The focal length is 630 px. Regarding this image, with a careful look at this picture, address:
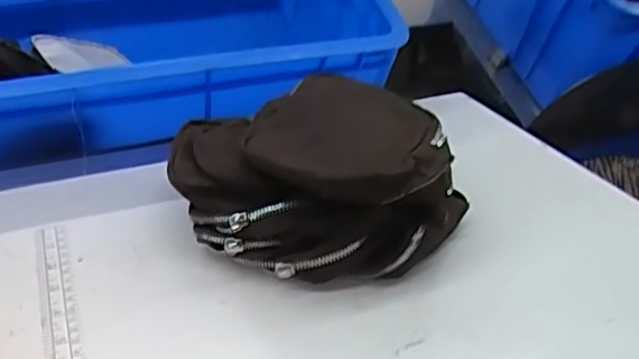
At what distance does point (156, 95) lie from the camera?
21.72 inches

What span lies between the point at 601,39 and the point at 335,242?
1.776ft

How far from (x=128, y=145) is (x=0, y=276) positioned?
0.624 ft

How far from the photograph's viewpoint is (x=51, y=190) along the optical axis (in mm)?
518

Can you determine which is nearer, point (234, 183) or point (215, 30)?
point (234, 183)

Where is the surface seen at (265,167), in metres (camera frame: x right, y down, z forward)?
(-0.035, -0.008, 0.402)

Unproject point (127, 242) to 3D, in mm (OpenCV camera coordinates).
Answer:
(-139, 46, 451)

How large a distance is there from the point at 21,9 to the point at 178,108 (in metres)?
0.381

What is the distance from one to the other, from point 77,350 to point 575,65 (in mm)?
685

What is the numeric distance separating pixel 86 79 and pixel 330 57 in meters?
0.220

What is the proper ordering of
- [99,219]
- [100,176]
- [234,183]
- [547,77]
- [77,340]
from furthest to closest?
1. [547,77]
2. [100,176]
3. [99,219]
4. [234,183]
5. [77,340]

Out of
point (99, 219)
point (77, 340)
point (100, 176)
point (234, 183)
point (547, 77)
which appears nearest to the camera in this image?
point (77, 340)

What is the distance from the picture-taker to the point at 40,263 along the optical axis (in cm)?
43.2

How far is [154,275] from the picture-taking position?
0.418m

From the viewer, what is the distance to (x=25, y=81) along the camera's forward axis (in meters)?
0.494

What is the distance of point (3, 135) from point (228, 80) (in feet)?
0.638

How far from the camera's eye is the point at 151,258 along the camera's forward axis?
0.435 m

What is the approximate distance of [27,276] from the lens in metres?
0.419

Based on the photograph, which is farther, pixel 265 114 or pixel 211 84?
pixel 211 84

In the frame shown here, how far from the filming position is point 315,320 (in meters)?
0.382

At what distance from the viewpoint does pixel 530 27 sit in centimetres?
86.5

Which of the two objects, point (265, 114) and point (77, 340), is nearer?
point (77, 340)

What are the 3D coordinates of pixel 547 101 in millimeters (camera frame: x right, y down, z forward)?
(311, -106, 853)
